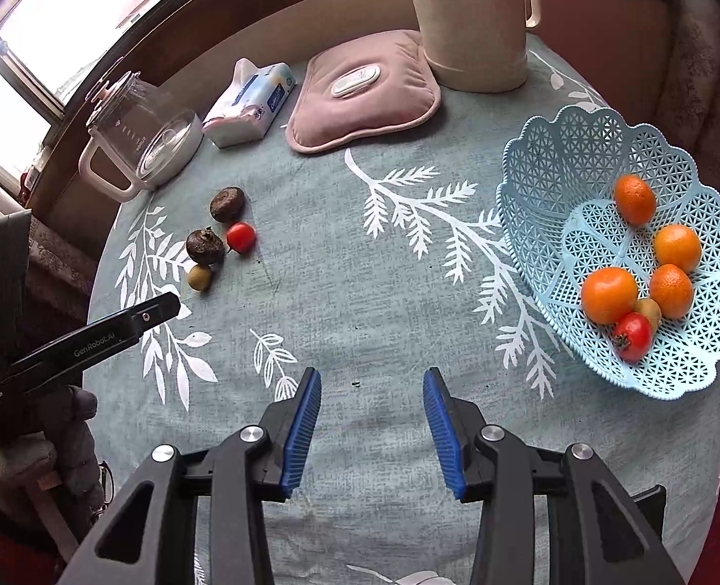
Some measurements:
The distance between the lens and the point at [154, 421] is 0.25 m.
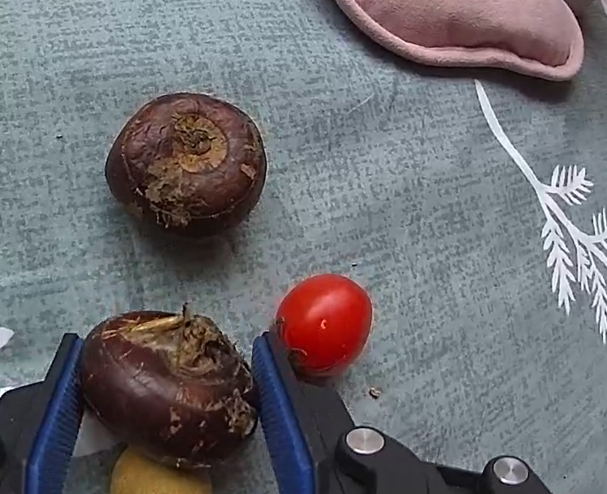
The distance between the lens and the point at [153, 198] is 0.12 m.
